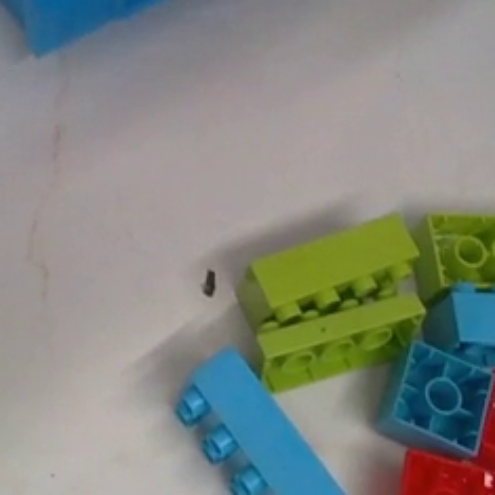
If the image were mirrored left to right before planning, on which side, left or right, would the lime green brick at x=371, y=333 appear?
Left
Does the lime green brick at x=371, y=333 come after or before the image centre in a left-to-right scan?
After
